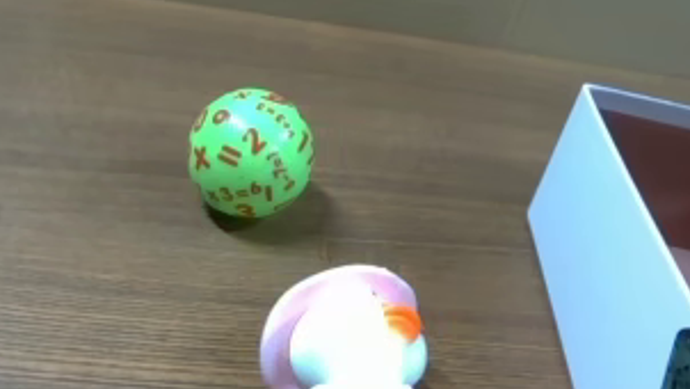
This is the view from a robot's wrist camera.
**Planning a pinch grasp on the green ball: how wide is it in millimeters? A rough figure will do.**
60 millimeters

**Tell me the distance from the camera to the green ball. In millimeters, please. A rough figure will do.**
353 millimeters

